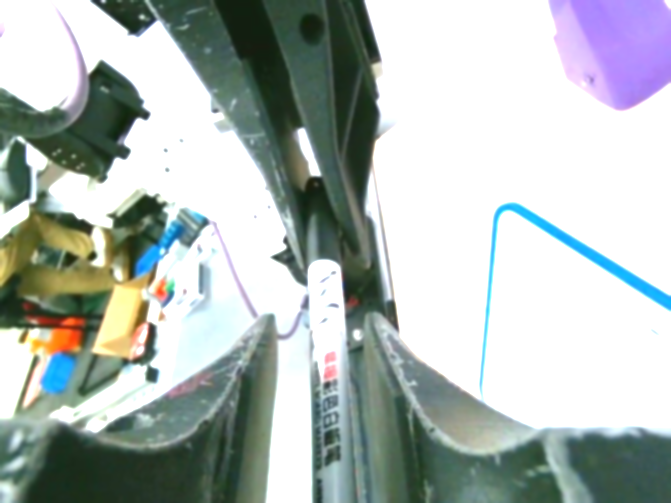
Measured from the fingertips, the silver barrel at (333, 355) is 16 millimetres away.
